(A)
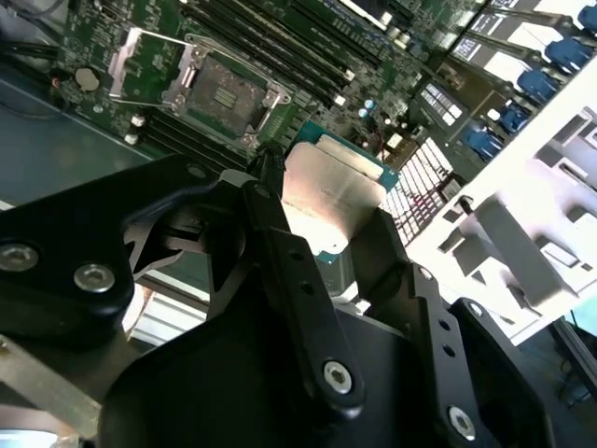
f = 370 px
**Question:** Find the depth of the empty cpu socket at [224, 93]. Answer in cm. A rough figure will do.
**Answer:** 34

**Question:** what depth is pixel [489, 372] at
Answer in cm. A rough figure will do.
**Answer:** 10

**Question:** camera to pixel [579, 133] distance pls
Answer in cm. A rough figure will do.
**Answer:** 34

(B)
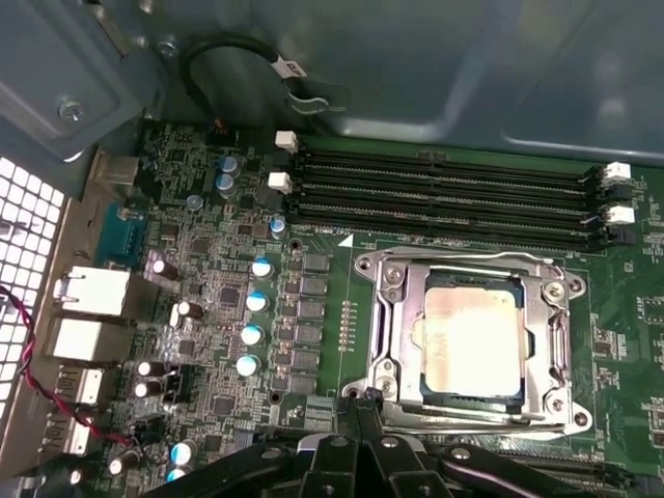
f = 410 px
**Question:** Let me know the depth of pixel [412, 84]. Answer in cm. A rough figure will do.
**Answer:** 17

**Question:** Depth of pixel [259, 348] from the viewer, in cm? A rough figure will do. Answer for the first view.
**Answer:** 7

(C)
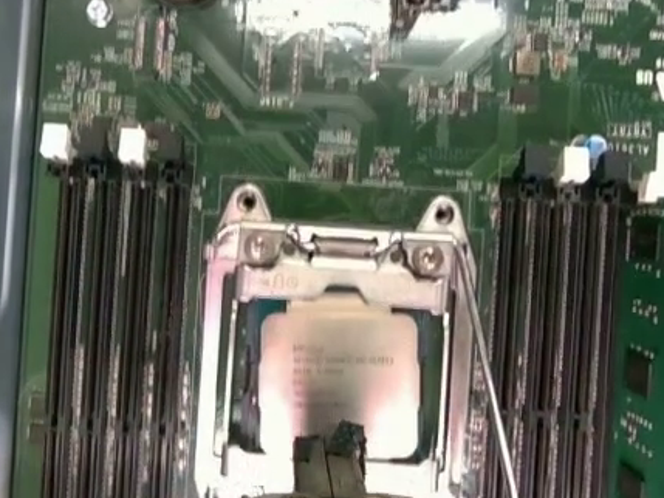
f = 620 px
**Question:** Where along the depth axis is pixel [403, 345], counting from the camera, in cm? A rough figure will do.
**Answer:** 17

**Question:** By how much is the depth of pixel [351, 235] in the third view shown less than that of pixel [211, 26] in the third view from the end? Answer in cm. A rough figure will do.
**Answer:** 13

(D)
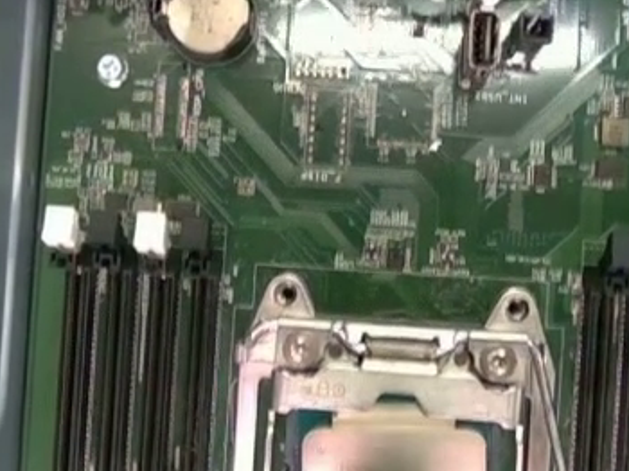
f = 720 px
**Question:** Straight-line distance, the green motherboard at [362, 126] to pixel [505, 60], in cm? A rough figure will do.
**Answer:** 4

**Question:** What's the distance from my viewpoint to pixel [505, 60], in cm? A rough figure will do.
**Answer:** 17

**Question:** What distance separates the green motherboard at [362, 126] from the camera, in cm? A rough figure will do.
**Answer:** 18

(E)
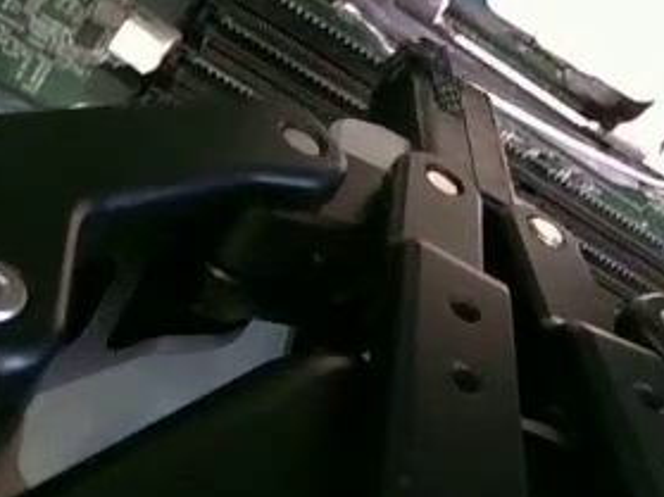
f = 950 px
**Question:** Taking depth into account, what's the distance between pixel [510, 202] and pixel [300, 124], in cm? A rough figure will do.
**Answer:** 3

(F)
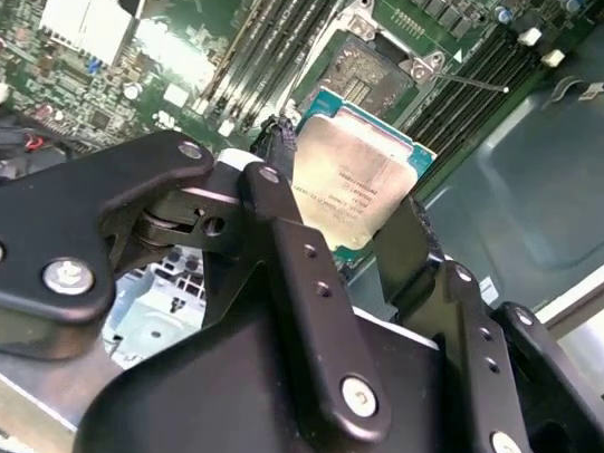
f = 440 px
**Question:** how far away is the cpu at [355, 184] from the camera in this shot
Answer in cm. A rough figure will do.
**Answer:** 15

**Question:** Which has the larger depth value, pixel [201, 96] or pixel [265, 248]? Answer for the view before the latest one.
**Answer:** pixel [201, 96]

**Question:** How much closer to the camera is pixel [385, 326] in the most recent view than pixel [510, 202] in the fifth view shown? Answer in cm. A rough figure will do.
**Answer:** 4

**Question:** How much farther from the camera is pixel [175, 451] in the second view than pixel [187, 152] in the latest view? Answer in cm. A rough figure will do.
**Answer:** 5

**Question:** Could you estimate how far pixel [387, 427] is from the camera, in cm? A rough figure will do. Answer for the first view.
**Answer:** 7

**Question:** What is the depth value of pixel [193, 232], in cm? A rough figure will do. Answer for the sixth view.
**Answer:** 11

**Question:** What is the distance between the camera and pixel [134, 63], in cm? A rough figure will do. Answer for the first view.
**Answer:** 32

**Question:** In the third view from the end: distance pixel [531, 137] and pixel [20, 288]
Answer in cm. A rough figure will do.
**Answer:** 13

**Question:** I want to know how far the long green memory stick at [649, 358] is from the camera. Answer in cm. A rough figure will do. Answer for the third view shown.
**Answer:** 16

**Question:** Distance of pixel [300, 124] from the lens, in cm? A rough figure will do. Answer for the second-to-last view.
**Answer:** 12

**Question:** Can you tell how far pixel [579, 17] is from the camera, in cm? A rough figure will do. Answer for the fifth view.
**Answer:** 16

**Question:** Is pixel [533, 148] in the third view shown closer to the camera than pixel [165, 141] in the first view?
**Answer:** Yep.

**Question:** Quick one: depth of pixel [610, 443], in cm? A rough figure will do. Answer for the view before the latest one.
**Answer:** 9

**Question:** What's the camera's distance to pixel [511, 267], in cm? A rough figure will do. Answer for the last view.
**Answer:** 22

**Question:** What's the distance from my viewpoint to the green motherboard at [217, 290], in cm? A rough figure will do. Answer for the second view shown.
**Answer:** 18

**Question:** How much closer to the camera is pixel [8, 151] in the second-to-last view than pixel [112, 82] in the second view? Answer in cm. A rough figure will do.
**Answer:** 4

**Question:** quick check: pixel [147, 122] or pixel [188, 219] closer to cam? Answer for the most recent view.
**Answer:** pixel [188, 219]

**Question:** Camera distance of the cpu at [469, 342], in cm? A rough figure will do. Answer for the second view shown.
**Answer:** 17

